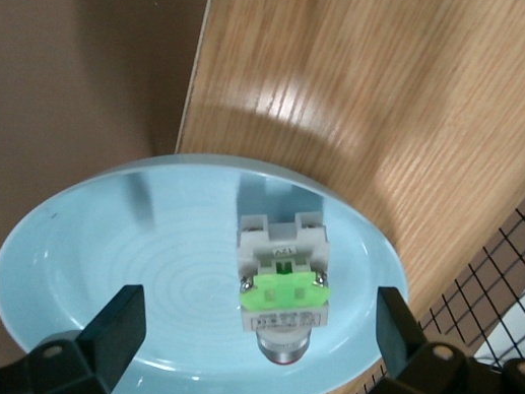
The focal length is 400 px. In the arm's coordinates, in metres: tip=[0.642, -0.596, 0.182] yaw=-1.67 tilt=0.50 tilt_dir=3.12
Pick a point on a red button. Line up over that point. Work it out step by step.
Red button: at (283, 293)
Going straight down, the gripper lands at: (260, 308)
Offset right in the picture ≈ 0.010 m
Offset up in the picture ≈ 0.012 m
Picture right, in the arm's axes = (cos(yaw), sin(yaw)) = (cos(-1.67), sin(-1.67)) = (-0.099, -0.995)
Picture up, in the arm's axes = (-sin(yaw), cos(yaw)) = (0.995, -0.099)
Move = offset right × picture right + offset up × picture up = 0.010 × (-0.099, -0.995) + 0.012 × (0.995, -0.099) = (0.011, -0.011) m
Target = tip + move = (0.642, -0.596) + (0.011, -0.011) = (0.653, -0.607) m
Length of the move = √(0.011² + (-0.011)²) = 0.016 m
Lined up before the move (within 0.02 m)? 0.016 < 0.02, so yes
